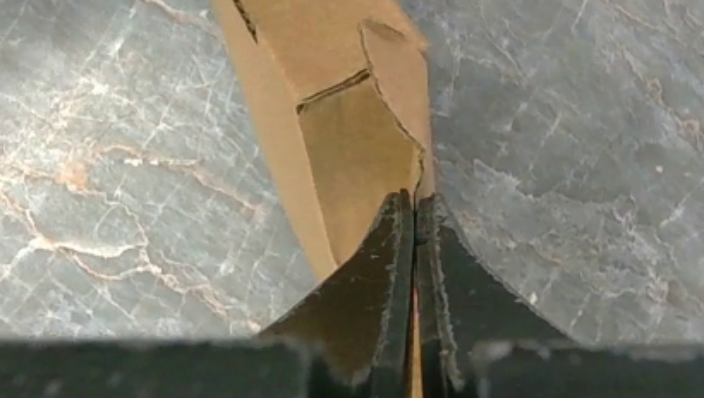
Is the separation between point <110, 271> and the camera under 0.46 m?
Answer:
yep
Do you think point <184, 78> or point <370, 120> is closer to the camera?
Answer:
point <370, 120>
For this image, is point <514, 28> less than 0.18 m away from the camera?
Answer:
nope
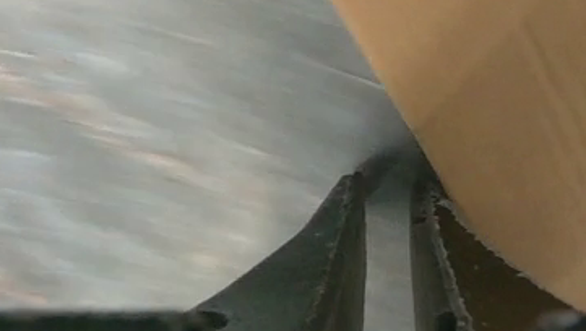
Is the separation between point <236, 266> and the camera under 0.33 m?
Answer:
yep
Do you think point <335, 198> or point <439, 325> is closer to the camera?
Answer:
point <439, 325>
For this image, is point <302, 83> less than 0.3 m away from the camera?
Answer:
yep
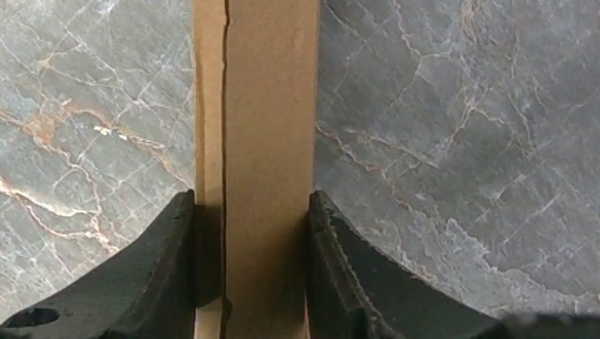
Is the separation between point <506, 6> and the camera under 0.1 m?
Answer:
nope
Do you think point <432, 331> or point <14, 81> is closer to the camera?
Answer:
point <432, 331>
For this image, is point <351, 252> less than 0.06 m away from the camera?
Answer:
nope
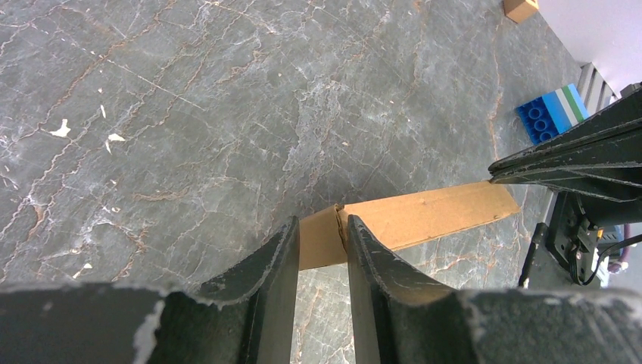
Is the separation between point <323, 283> and the camera under 0.14 m?
Answer:
nope
Do you think point <581, 29> or point <377, 342> is closer to the camera?
Answer:
point <377, 342>
For this image, is point <370, 48> less than 0.2 m away from the camera?
Answer:
nope
